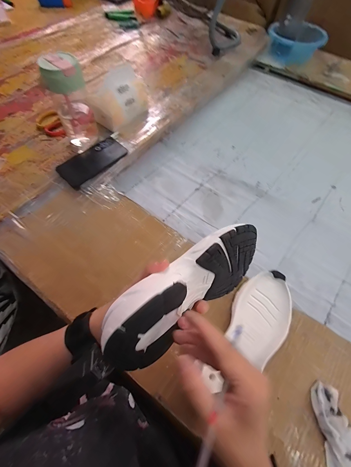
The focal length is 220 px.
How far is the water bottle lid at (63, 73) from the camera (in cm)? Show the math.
Endpoints: (56, 52), (67, 95)
True span ~ 9.5 cm
Span in pixels = sqrt((67 - 56)**2 + (95 - 52)**2) = 44 px
Distance = focal length * true span / span in pixels = 220 * 9.5 / 44 = 47.5 cm
